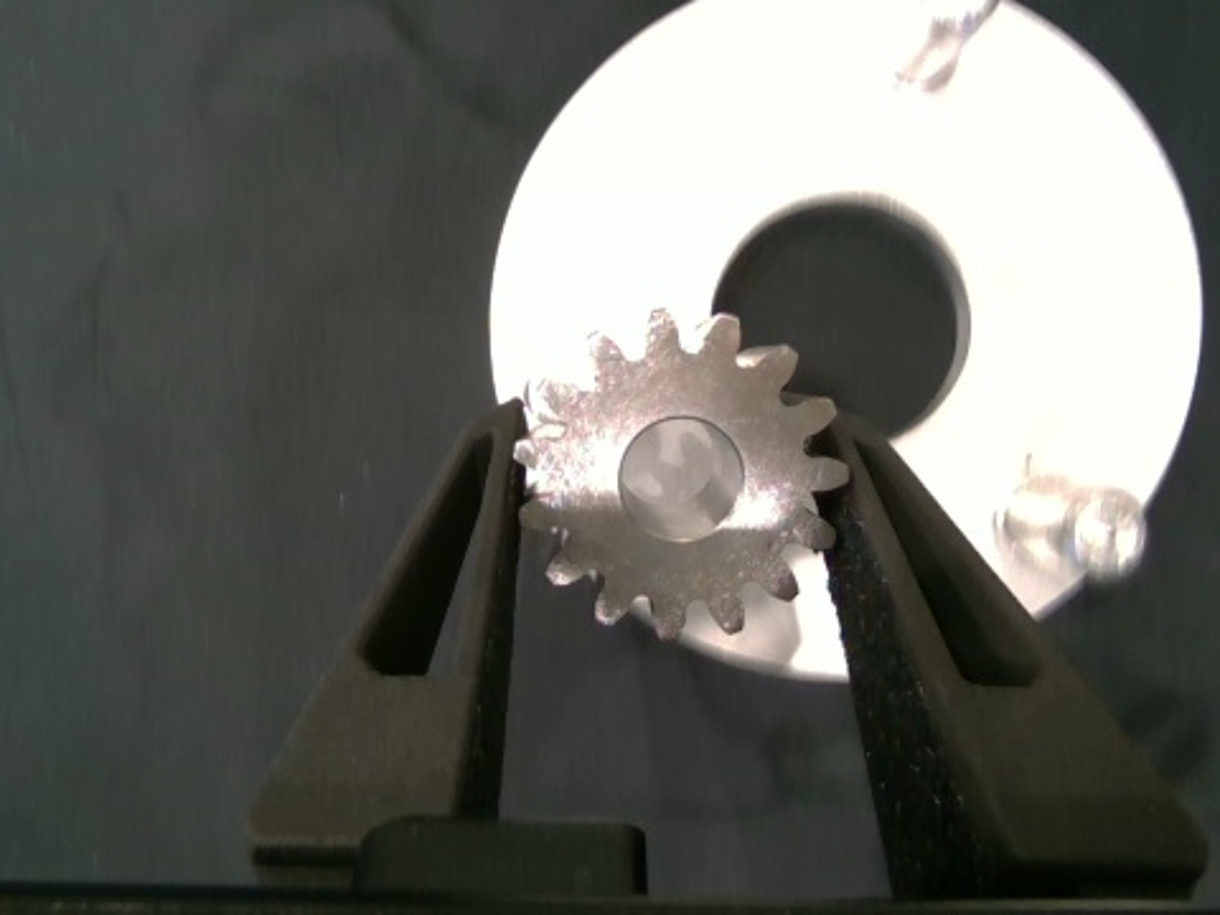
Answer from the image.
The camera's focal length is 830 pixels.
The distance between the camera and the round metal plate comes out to 164 mm.
